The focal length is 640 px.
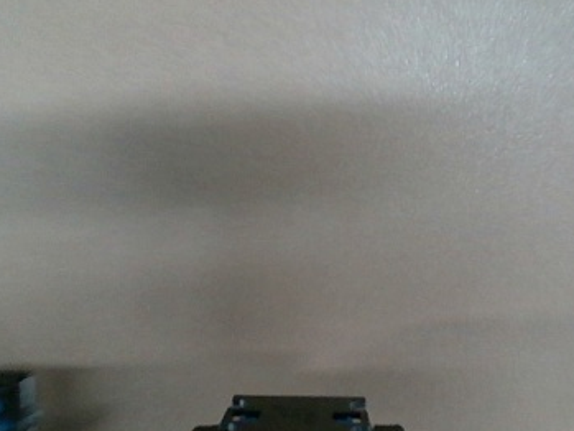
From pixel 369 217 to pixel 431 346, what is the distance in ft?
0.149

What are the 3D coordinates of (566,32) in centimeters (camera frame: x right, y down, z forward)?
(8.0, -5.2, 17.6)

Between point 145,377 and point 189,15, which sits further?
point 145,377

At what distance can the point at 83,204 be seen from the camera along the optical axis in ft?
0.654

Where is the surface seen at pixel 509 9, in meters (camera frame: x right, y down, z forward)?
(0.063, -0.059, 0.176)

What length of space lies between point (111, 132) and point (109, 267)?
0.042 m

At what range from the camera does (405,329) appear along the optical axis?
0.642 ft

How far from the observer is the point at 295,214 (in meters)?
0.193

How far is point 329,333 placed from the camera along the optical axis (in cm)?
19.8

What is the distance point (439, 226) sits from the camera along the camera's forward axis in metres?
0.189

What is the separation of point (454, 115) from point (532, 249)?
4.7cm

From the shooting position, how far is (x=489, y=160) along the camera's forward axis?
184 mm

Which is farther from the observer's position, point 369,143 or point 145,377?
point 145,377

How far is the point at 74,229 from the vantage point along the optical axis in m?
0.201

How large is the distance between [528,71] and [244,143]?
0.085 meters

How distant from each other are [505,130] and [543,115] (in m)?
0.012

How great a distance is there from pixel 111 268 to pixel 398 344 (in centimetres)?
9.3

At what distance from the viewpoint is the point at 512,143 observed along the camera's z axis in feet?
0.599

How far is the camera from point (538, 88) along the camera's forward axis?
0.588 ft

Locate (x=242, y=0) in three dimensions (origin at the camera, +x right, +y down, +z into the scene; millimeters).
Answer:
(-12, -61, 184)
